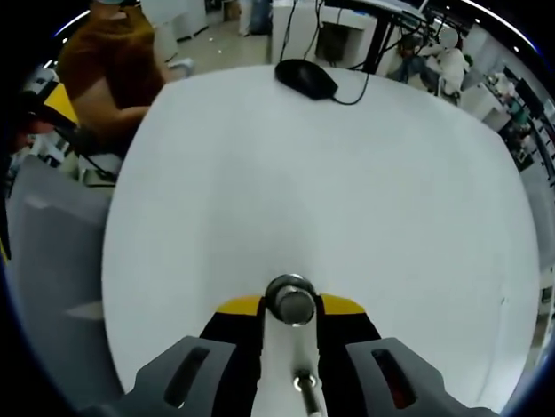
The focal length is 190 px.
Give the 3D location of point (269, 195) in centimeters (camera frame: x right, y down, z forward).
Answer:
(-0.7, -1.2, 17.4)

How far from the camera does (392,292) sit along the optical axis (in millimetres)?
137

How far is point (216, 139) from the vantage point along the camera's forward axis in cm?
20.3

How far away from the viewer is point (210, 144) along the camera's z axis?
0.20 meters

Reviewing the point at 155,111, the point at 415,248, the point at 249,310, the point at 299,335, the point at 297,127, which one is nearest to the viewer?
the point at 249,310

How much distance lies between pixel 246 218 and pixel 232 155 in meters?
0.07

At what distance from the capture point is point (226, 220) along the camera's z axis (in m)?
0.16

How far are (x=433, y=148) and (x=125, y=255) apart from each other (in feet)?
1.43

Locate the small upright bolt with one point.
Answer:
(304, 385)

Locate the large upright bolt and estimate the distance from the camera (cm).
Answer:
[290, 299], 8.0 cm

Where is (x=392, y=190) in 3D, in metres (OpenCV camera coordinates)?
(0.125, -0.020, 0.177)

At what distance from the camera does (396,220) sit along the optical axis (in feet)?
0.54

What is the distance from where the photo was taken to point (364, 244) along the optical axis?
0.15 m

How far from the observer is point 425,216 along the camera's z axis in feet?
0.54

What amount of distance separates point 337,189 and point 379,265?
0.08m

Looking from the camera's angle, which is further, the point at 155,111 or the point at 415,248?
the point at 155,111

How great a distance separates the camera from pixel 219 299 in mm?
138

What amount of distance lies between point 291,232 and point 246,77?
26.9cm

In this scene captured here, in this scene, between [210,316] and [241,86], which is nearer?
[210,316]
